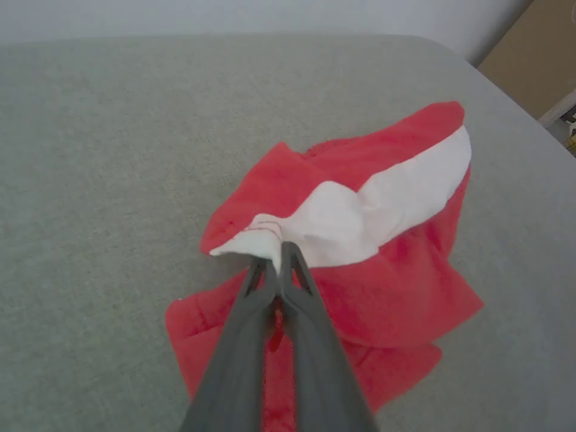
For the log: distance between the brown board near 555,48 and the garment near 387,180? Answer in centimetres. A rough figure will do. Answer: Close to 88cm.
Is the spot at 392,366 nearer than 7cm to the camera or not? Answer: no
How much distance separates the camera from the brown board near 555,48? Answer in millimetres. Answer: That's 679mm.
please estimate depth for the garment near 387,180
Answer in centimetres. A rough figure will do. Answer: About 17cm from the camera.
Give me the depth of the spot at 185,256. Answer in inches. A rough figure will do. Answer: The spot at 185,256 sits about 7in away.
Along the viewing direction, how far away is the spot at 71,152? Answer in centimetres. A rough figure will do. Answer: Roughly 18cm.
